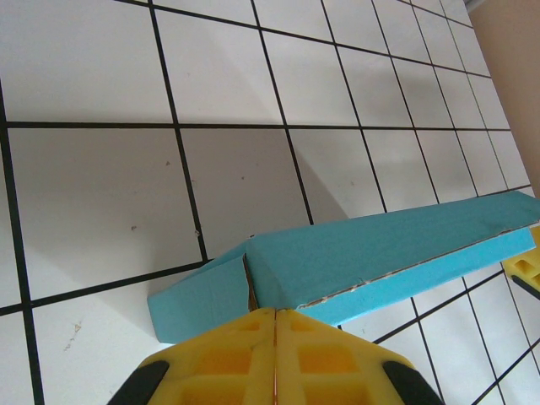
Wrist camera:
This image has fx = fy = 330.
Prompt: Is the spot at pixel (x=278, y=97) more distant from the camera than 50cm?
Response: No.

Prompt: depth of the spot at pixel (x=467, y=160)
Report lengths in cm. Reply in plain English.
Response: That's 46.0cm.

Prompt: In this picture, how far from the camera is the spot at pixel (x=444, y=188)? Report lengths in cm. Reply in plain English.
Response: 40.9cm or so.

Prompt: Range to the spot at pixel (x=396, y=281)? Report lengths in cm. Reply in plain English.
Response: Maybe 12.4cm.

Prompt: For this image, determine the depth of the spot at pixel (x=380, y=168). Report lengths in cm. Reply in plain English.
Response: It's about 35.3cm away.

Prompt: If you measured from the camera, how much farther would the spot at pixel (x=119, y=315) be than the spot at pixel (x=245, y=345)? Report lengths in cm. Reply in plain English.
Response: 11.9cm, approximately.

